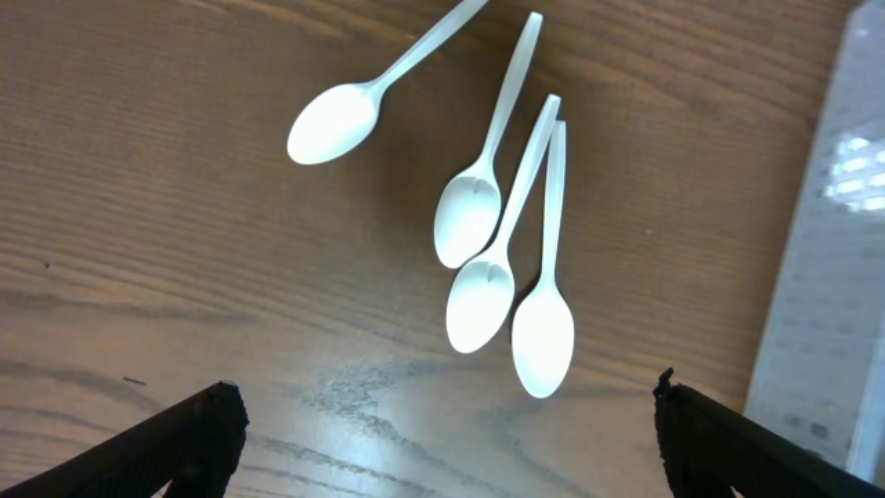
[INFO] the spoon @ (336, 119) vertical offset from gripper line, tool frame: 2.4 centimetres up
[INFO] the spoon @ (336, 119) sideways correction: 6.4 centimetres left
[INFO] the spoon @ (336, 119) offset from the fingertips along pointing direction: 20.2 centimetres
